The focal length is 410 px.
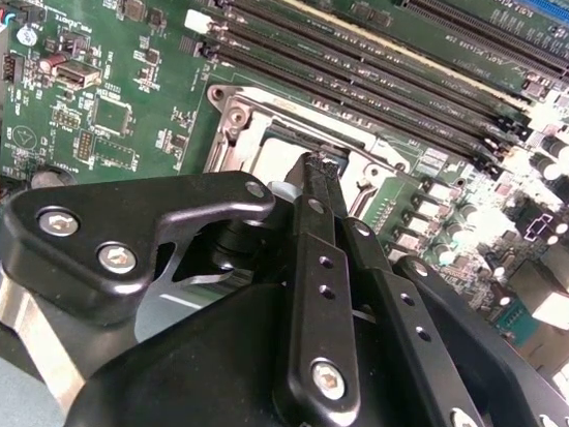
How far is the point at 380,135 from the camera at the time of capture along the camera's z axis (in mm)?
193

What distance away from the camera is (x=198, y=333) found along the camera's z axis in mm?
70

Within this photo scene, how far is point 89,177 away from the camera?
21.3 centimetres

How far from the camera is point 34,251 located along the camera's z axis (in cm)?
6.6

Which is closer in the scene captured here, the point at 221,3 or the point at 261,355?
the point at 261,355

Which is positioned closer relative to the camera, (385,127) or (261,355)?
(261,355)

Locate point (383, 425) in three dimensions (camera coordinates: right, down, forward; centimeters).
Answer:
(1.6, 3.5, 6.8)

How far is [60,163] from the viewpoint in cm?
20.9

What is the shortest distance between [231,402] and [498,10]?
18.1 centimetres

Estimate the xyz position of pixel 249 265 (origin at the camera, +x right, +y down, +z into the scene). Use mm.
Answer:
(-9, 14, 113)

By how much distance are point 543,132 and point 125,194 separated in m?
0.189

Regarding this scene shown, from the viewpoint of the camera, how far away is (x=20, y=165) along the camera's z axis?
212 millimetres

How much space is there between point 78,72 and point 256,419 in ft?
0.548

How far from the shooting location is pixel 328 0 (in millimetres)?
167

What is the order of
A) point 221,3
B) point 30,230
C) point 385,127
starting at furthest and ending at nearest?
point 385,127, point 221,3, point 30,230

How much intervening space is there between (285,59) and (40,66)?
0.106 m

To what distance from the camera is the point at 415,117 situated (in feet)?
0.607

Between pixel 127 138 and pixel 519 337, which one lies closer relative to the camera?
pixel 127 138

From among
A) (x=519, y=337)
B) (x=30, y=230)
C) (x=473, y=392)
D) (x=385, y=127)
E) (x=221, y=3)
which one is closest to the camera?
(x=30, y=230)

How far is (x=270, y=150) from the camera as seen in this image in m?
0.191

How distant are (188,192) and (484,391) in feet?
0.272

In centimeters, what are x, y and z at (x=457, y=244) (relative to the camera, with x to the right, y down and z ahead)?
(9.3, 1.7, 21.9)

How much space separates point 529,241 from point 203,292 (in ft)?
0.599
